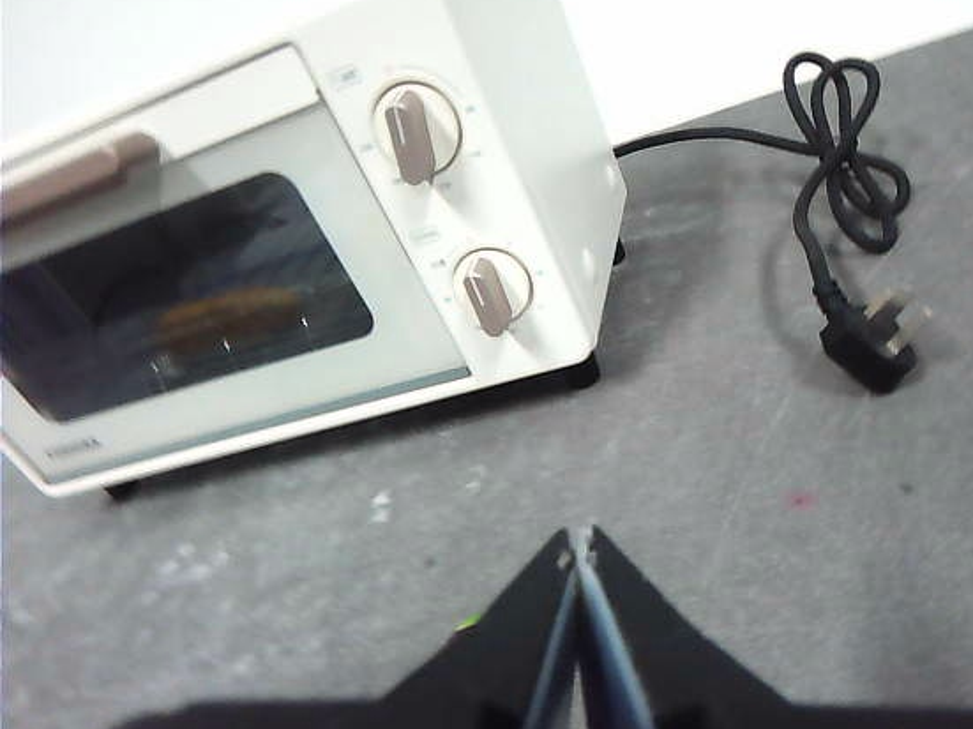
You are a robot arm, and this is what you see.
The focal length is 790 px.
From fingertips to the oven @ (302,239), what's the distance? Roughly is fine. 11 in
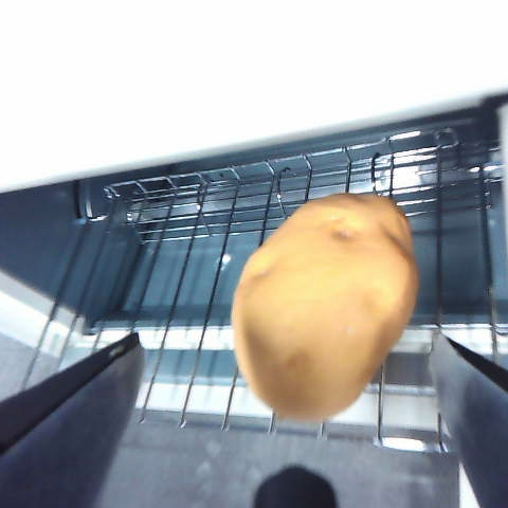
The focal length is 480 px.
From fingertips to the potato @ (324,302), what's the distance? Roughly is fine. 1 in
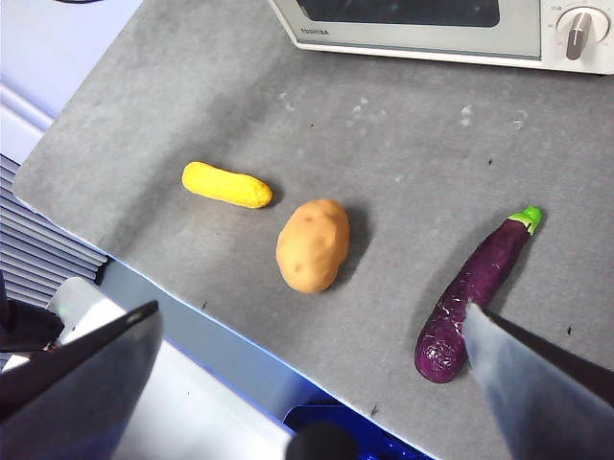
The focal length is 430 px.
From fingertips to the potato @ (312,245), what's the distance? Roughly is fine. 10 in
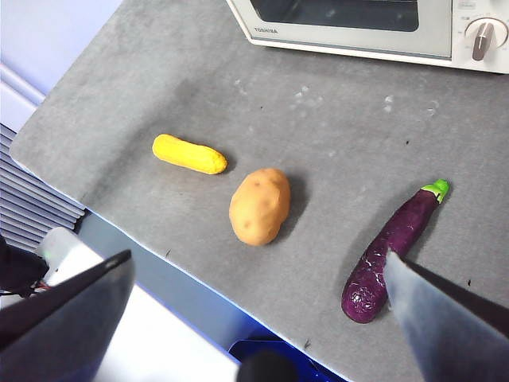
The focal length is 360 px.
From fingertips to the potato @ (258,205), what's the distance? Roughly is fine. 10 in
